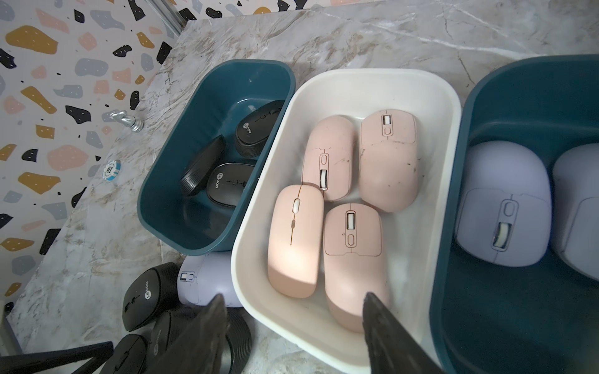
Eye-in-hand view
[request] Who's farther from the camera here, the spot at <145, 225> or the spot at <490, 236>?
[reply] spot at <145, 225>
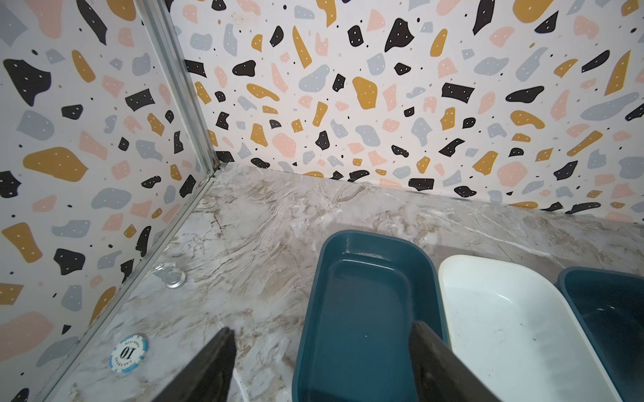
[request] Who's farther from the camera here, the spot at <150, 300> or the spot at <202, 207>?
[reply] spot at <202, 207>
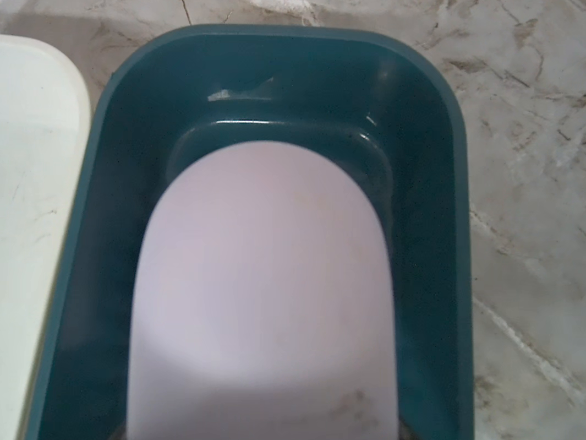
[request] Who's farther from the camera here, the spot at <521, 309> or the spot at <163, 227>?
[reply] spot at <521, 309>
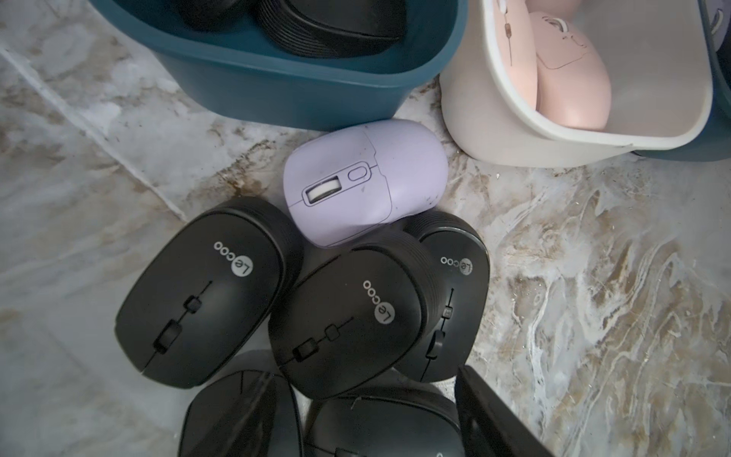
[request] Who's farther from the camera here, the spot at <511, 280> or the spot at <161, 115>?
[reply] spot at <511, 280>
